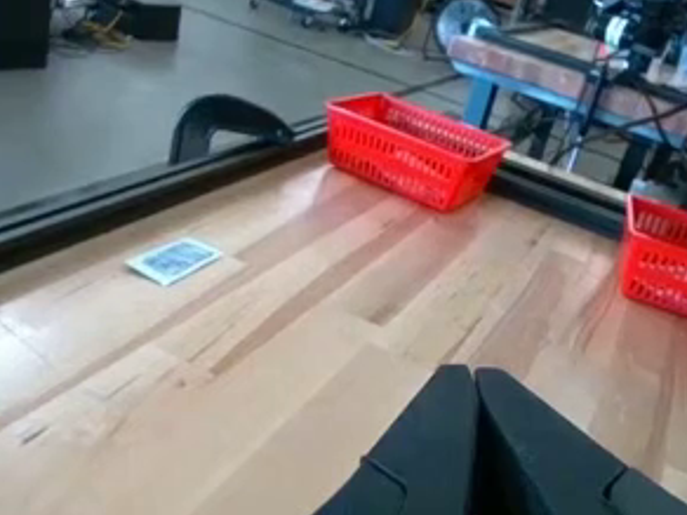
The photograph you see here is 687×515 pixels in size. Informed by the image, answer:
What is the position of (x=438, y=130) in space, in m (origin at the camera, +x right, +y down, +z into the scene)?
(0.097, -0.127, 0.763)

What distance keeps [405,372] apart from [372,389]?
30 mm

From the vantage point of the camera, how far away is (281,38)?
507.6cm

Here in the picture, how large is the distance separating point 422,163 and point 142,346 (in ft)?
1.114

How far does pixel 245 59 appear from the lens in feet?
14.128

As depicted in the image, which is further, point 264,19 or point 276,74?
point 264,19

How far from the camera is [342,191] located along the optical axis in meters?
0.667

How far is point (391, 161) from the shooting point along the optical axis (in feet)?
2.225

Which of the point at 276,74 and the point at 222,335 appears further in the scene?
the point at 276,74

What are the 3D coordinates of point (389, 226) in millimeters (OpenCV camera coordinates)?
(39, -25, 620)

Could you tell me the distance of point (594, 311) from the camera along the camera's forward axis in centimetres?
56.2

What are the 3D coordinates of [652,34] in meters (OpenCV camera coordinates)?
(0.673, -0.485, 1.606)

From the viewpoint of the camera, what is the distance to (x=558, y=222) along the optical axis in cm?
73.2

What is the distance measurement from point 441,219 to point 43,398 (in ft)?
1.276

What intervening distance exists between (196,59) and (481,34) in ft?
9.369

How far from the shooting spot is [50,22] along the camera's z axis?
3660 millimetres

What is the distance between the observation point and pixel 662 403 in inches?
18.08

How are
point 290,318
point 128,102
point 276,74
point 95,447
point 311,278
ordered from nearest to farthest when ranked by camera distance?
point 95,447
point 290,318
point 311,278
point 128,102
point 276,74

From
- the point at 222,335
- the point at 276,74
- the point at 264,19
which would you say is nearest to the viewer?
the point at 222,335

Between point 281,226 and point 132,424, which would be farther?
point 281,226

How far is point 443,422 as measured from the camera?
0.084 meters

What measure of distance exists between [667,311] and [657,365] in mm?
102

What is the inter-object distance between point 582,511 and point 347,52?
459.5 centimetres
